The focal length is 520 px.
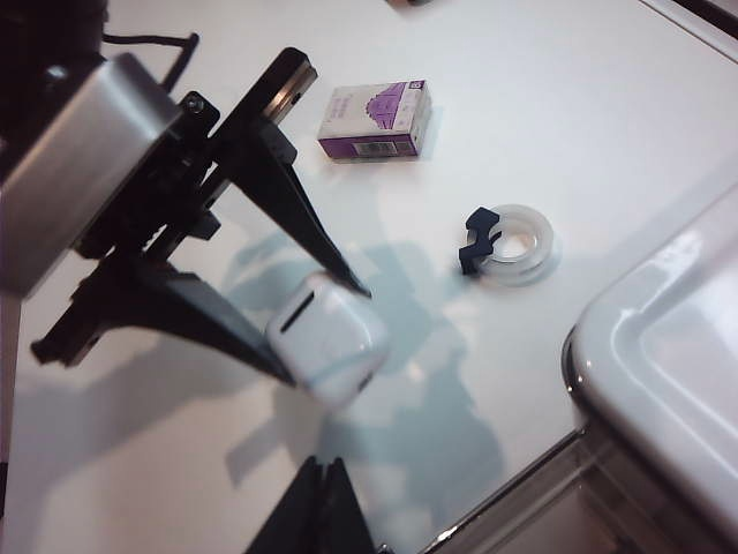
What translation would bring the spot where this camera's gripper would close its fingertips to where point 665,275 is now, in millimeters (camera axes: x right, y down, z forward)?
(74, -37, 22)

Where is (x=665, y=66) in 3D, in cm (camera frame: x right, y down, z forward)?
(19.6, -14.1, 35.6)

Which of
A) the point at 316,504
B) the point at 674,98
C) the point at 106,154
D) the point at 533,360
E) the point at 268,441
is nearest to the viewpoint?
the point at 316,504

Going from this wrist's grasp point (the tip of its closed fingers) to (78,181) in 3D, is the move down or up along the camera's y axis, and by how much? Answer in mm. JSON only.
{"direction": "up", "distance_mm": 63}

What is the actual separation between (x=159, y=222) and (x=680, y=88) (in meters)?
0.330

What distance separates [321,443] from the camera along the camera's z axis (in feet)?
0.957

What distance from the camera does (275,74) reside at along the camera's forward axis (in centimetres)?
22.5

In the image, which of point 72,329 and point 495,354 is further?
point 495,354

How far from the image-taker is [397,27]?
0.479m

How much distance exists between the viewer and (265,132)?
0.219 meters

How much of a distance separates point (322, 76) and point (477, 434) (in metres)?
0.348

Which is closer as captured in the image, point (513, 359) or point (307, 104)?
point (513, 359)

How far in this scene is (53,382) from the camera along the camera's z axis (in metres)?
0.380

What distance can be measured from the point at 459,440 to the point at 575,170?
0.185m

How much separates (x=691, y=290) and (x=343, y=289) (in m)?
0.139

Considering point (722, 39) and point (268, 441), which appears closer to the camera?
point (268, 441)

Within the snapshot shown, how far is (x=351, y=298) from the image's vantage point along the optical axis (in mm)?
225

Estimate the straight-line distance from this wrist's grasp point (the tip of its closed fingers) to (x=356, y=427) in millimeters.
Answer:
200

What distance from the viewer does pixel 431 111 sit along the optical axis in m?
0.403

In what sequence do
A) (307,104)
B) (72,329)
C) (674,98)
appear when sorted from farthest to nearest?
(307,104) → (674,98) → (72,329)

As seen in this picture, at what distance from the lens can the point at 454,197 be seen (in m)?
0.354

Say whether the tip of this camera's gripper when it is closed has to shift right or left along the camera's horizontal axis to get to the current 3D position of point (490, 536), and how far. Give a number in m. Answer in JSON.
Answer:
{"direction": "right", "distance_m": 0.062}

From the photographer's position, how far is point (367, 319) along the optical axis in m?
0.220

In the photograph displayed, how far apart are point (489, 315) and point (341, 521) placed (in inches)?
9.11

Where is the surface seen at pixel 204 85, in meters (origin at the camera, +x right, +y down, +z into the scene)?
(-0.172, -0.190, 0.529)

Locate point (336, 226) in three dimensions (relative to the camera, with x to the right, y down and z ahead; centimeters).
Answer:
(-2.8, -3.5, 37.4)

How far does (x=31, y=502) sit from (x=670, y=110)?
47.6 cm
